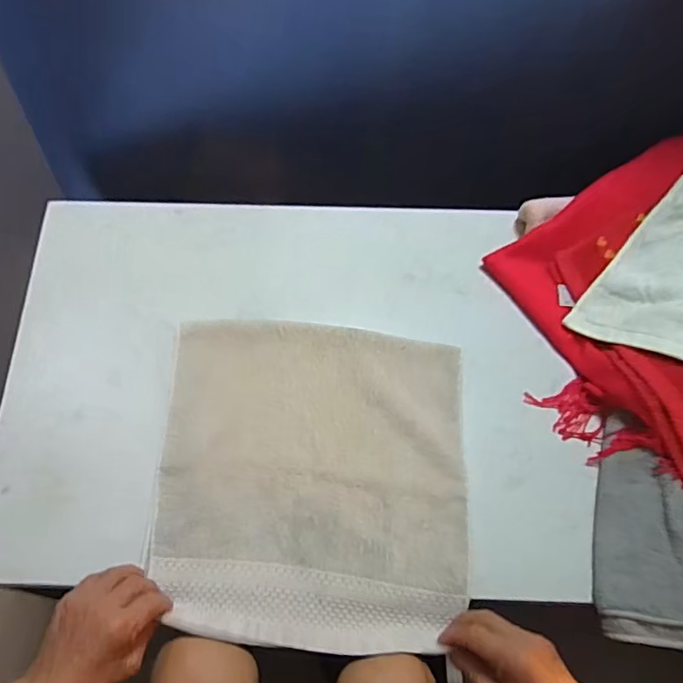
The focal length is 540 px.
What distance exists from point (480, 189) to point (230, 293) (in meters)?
0.545

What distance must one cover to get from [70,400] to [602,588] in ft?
1.972

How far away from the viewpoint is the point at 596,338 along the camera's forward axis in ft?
2.150

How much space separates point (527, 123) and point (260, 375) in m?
0.632

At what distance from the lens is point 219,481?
54.1 centimetres

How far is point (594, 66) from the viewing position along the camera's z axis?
0.899 m

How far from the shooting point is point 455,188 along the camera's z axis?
1.058 metres

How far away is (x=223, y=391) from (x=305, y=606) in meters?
0.251

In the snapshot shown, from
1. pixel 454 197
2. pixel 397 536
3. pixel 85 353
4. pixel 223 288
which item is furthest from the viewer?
pixel 454 197

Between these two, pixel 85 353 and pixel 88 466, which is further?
pixel 85 353

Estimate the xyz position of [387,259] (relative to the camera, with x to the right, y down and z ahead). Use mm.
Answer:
(52, -92, 731)

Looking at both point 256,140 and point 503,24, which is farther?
point 256,140

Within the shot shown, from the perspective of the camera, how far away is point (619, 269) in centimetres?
68.4

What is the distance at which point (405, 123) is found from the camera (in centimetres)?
105.7

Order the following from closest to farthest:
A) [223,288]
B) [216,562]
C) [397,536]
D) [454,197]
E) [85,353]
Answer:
[216,562], [397,536], [85,353], [223,288], [454,197]

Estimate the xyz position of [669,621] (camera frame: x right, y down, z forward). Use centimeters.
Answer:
(30.9, 27.0, 50.1)

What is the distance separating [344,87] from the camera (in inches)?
41.23

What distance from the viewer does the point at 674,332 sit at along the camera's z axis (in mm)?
615

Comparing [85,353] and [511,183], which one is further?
[511,183]

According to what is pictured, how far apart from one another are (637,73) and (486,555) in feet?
2.248

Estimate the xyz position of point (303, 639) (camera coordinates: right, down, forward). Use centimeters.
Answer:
(-3.7, 28.8, 46.6)

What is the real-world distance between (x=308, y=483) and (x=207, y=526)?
0.383 ft

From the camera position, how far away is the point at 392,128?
106.5 centimetres
